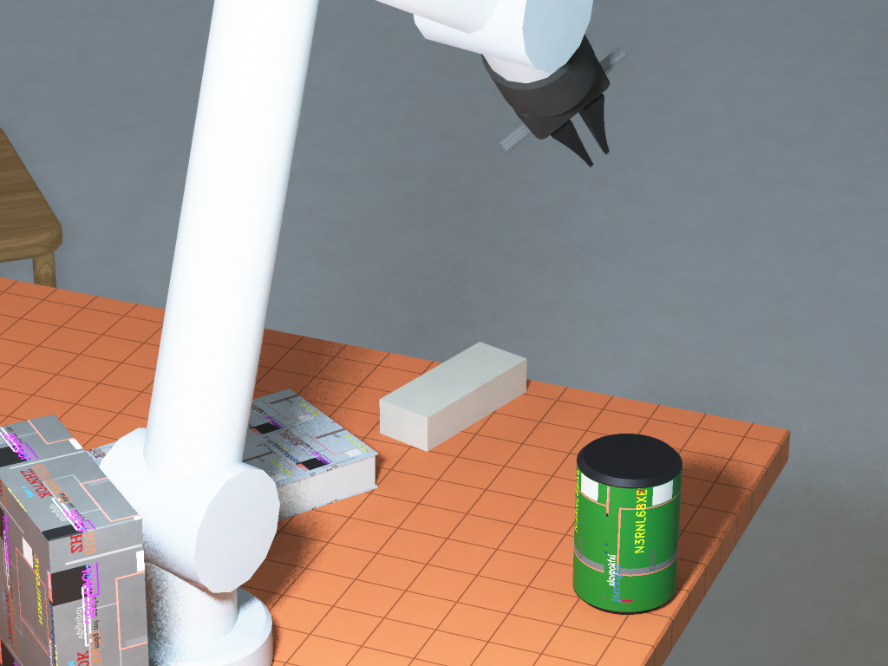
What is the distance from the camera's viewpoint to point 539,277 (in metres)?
4.549

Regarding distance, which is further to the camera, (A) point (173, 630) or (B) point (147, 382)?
(B) point (147, 382)

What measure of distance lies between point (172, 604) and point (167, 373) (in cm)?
16.0

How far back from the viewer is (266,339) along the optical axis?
93.50 inches

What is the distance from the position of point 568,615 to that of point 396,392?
306 mm

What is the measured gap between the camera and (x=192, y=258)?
5.951ft

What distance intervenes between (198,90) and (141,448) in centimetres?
344.0

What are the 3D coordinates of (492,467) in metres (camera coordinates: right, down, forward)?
(0.038, 0.104, 2.182)

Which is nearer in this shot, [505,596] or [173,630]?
[173,630]

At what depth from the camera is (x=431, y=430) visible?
2.199 meters

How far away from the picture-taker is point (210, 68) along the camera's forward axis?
70.65 inches

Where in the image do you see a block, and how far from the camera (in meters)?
(453, 396), 2.221 meters

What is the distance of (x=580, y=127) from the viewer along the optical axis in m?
5.111

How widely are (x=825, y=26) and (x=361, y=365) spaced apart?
3.417 meters

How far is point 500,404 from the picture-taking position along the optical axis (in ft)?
7.445

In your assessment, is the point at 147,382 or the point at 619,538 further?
the point at 147,382

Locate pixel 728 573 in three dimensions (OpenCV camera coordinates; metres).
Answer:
(0.376, 0.319, 3.738)

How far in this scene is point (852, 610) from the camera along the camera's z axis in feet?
12.003
